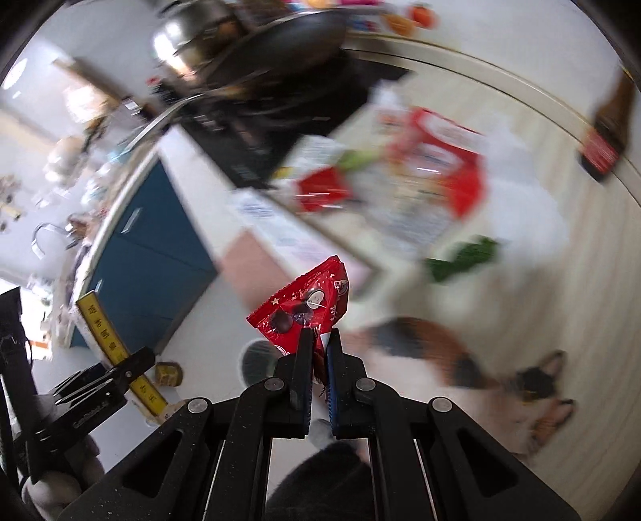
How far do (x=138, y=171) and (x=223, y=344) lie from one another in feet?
3.262

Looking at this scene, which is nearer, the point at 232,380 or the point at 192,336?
the point at 232,380

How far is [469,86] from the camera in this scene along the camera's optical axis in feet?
0.926

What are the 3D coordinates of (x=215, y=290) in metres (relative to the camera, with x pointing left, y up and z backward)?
(0.623, -0.115, -1.406)

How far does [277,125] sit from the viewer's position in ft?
1.318

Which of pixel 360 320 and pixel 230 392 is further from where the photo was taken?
pixel 230 392

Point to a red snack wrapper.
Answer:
(307, 311)

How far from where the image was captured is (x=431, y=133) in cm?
28.1

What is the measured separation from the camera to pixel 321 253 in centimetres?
25.0

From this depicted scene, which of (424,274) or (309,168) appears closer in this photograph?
(424,274)

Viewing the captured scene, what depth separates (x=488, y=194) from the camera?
0.771ft

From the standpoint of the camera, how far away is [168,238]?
1005mm

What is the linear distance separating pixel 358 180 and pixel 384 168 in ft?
0.125

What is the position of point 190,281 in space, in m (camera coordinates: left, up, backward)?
(0.736, -0.060, -1.283)

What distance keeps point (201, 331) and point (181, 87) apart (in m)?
1.306

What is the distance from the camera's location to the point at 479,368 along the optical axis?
19.2 centimetres

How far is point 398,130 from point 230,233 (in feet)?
0.978

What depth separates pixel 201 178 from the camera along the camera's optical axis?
46.0 cm
